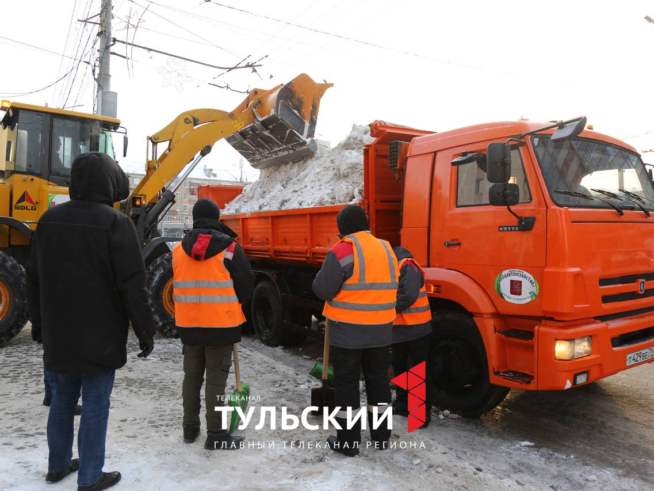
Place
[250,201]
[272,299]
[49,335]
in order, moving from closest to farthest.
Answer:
[49,335]
[272,299]
[250,201]

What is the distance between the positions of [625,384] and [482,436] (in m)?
2.30

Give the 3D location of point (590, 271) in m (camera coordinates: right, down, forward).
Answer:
(1.82, 0.18, 3.45)

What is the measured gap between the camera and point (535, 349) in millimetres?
3418

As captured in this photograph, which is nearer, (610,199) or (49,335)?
(49,335)

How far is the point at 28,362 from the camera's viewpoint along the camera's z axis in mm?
5383

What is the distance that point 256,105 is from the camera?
7351mm

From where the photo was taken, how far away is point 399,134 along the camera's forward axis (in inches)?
199

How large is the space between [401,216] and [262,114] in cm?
352

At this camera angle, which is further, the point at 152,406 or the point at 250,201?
the point at 250,201

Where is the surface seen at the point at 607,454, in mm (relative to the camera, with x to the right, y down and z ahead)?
(2008, 1495, 3579)

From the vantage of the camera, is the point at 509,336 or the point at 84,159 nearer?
the point at 84,159

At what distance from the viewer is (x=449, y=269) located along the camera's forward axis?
410 centimetres

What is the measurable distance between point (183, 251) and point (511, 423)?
9.88ft

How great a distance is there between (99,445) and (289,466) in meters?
1.13

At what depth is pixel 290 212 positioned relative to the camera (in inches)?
228

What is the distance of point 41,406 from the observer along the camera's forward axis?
394cm

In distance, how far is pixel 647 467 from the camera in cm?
338

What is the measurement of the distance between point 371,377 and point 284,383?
172 centimetres

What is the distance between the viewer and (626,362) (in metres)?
3.67

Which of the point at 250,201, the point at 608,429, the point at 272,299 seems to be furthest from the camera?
the point at 250,201

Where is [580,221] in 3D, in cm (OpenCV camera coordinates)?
(176, -17, 347)

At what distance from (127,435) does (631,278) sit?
3.86 metres
